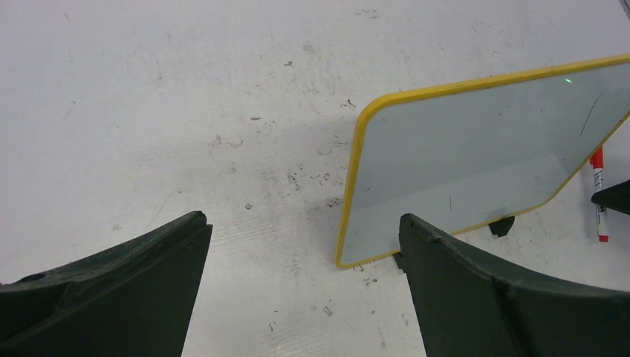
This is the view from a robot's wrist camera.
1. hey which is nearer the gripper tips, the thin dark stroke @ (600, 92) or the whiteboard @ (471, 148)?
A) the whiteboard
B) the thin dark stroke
A
